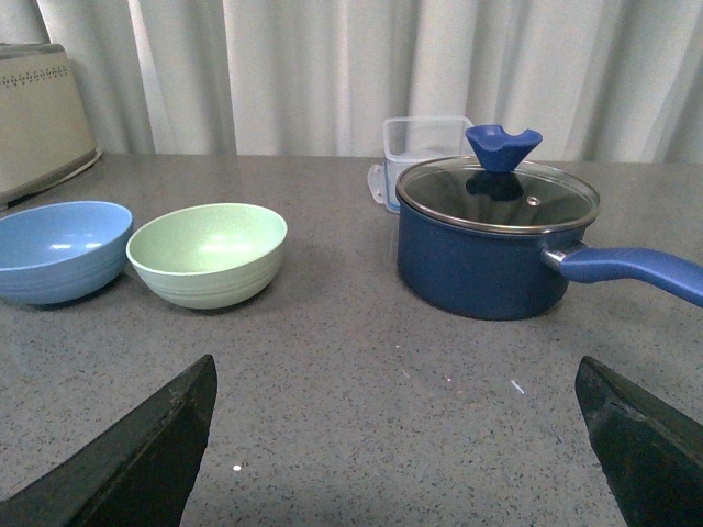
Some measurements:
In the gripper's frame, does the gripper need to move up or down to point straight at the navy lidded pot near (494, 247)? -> down
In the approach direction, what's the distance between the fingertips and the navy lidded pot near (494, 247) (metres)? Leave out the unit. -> 0.208
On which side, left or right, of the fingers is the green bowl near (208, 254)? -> left
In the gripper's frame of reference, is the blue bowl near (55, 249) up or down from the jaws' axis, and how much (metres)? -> down by 0.128
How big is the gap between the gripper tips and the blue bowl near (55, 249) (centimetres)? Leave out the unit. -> 44.5
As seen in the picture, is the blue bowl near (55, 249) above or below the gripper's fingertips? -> above
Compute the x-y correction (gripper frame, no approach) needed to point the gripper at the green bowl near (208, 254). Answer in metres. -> left by 0.148 / down by 0.130
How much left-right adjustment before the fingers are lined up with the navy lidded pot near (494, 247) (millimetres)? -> right by 95
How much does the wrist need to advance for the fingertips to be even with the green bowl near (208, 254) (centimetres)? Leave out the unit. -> 29.7
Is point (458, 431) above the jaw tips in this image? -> no
